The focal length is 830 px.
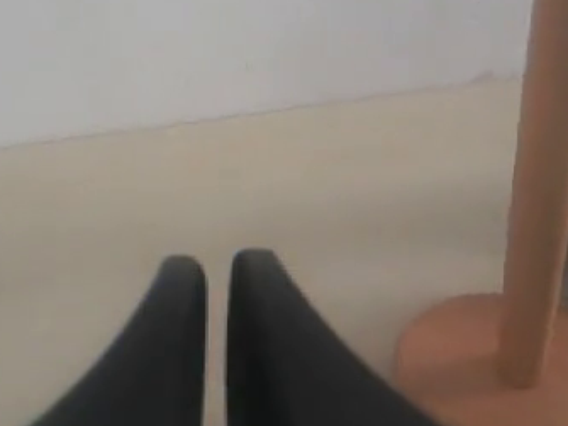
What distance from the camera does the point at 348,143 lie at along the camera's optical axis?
68.6 centimetres

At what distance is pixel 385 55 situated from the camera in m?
0.738

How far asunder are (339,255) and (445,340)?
0.113 meters

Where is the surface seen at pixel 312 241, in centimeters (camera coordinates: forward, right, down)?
(57.3, 1.9, 1.9)

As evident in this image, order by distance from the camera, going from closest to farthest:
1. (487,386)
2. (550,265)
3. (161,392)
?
1. (161,392)
2. (550,265)
3. (487,386)

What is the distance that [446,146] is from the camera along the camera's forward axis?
2.224 feet

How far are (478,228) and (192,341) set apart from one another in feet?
1.675

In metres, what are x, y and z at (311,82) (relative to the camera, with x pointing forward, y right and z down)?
(0.735, 0.024, -0.115)

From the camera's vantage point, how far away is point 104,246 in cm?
57.0

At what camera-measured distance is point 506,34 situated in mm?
758

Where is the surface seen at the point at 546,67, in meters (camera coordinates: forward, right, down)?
(0.337, 0.104, -0.058)

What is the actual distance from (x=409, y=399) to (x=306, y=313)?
347 mm

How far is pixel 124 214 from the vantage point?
0.603m

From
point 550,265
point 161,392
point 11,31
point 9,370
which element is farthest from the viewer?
point 11,31

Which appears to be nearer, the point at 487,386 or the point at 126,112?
the point at 487,386

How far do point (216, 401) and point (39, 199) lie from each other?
0.812 feet

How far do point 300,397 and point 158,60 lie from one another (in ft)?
2.073

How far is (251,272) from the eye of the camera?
11.1cm

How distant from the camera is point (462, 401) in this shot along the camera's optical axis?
430 mm

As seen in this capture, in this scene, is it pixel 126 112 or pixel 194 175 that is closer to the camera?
pixel 194 175

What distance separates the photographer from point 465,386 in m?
0.438

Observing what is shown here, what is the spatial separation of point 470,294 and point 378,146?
0.188m

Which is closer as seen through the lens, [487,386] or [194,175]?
[487,386]
